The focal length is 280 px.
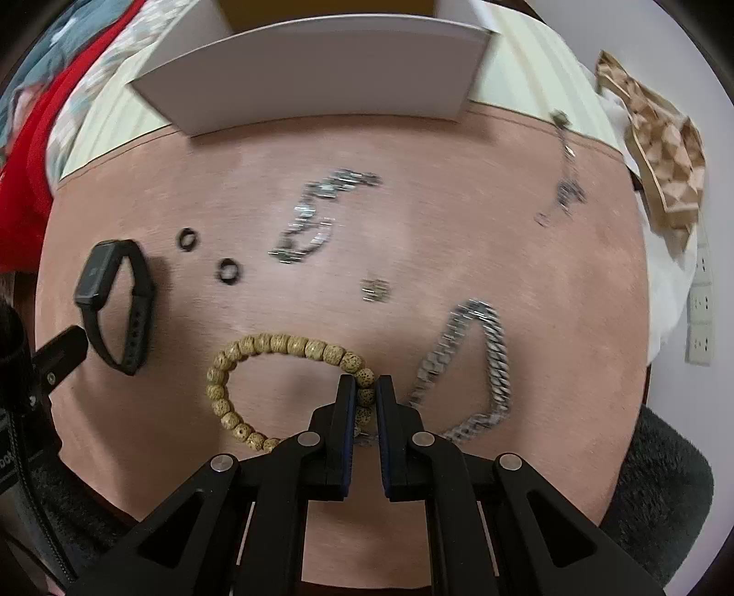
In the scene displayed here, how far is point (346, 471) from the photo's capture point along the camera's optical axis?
6.8cm

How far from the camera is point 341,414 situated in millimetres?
88

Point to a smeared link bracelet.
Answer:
(303, 217)

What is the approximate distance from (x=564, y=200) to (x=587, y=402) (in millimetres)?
120

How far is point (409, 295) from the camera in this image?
5.05 inches

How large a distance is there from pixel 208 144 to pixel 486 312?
0.624ft

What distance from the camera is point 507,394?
4.90 inches

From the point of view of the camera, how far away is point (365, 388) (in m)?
0.122

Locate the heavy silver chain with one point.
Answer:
(495,357)

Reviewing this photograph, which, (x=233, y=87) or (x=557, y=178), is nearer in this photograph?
(x=233, y=87)

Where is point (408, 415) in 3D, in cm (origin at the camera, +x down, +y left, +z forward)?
(3.6, -1.5, 9.3)

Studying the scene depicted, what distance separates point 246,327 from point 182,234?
7.0 centimetres

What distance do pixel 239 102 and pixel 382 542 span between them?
0.271m

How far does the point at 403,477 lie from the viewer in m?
0.064

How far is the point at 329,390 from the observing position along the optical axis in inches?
5.01

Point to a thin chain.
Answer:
[566, 184]

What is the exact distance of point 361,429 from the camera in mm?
126

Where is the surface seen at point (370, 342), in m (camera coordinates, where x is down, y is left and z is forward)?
(0.014, -0.002, 0.128)

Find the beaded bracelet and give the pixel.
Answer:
(275, 343)
